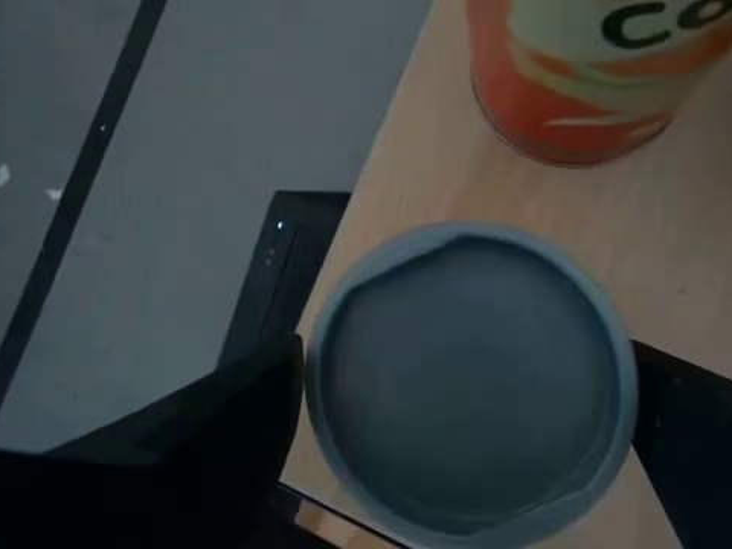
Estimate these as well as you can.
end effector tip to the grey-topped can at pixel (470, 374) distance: 7 mm
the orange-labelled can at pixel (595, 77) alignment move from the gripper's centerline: 26 mm to the right, then 60 mm up
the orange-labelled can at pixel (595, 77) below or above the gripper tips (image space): above
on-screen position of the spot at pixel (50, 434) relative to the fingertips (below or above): below
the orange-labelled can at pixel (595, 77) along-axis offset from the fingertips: 14 mm
